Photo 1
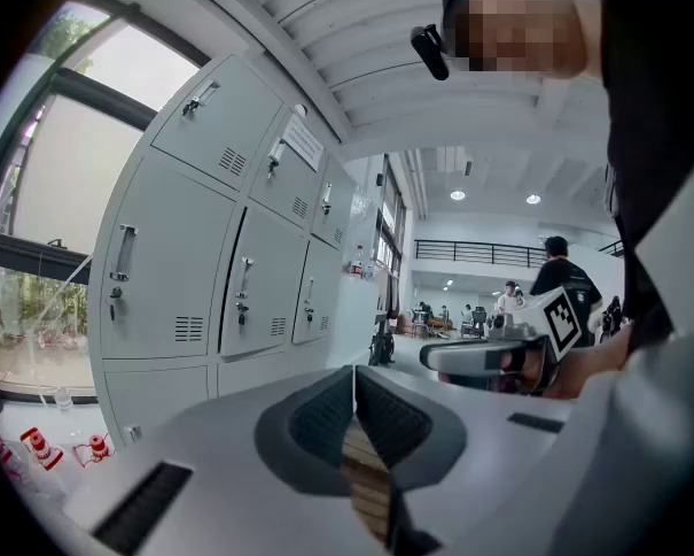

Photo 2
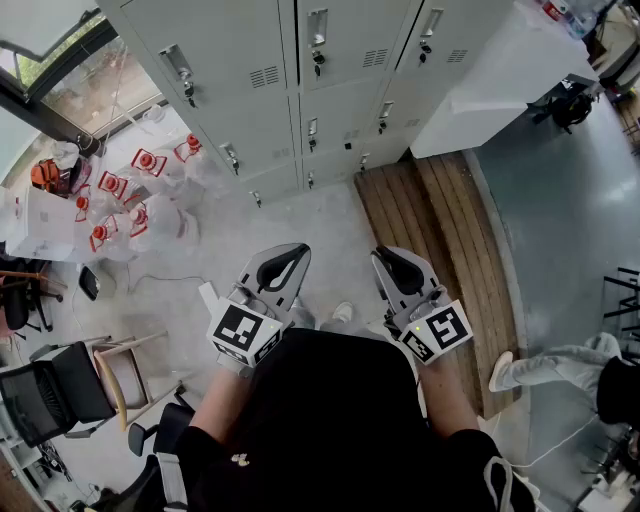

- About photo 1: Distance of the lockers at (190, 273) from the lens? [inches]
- It's roughly 13.2 in from the lens.
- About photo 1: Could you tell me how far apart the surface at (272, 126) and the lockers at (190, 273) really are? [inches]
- Best guess: 21.4 in.
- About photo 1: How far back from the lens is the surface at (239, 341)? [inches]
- It's roughly 17.2 in from the lens.
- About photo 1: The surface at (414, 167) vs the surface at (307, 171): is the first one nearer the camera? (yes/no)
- No.
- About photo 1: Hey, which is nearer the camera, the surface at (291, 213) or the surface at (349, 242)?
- the surface at (291, 213)
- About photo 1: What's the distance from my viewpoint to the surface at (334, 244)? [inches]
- Around 34.2 in.
